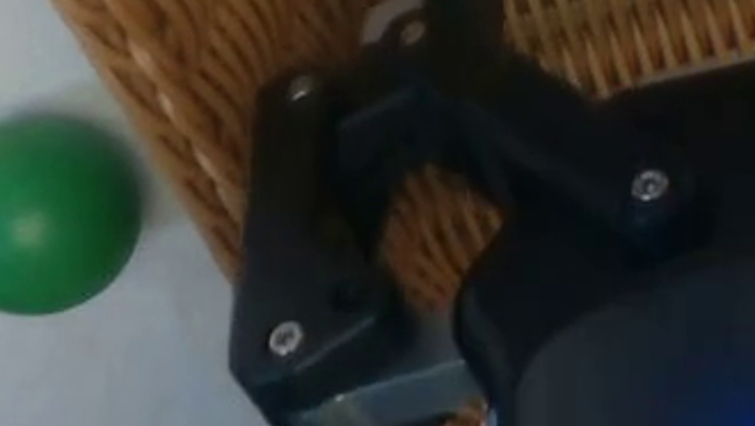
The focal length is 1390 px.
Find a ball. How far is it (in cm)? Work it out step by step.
Pixel: (37, 198)
Edge pixels: (34, 115), (34, 314)
Apparent span = 314 - 115 = 199 px
Physical span: about 4.3 cm
Distance = focal length * physical span / apparent span = 1390 * 4.3 / 199 = 30.0 cm
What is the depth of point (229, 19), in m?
0.26
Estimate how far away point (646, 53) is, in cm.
31.2
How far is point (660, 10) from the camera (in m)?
0.31
